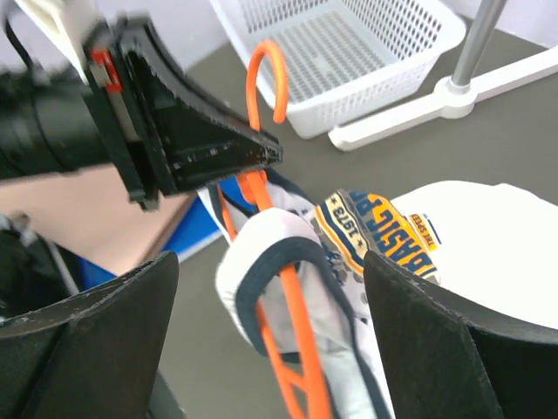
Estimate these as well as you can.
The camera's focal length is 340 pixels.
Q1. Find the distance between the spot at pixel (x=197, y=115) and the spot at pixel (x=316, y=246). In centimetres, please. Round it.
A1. 11

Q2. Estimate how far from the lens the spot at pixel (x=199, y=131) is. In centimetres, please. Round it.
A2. 21

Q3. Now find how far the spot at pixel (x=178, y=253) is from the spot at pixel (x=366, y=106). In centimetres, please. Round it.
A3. 32

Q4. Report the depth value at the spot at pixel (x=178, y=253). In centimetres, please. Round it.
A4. 45

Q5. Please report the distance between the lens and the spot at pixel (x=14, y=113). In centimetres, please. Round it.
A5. 18

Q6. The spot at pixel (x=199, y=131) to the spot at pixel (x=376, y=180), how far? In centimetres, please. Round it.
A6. 30

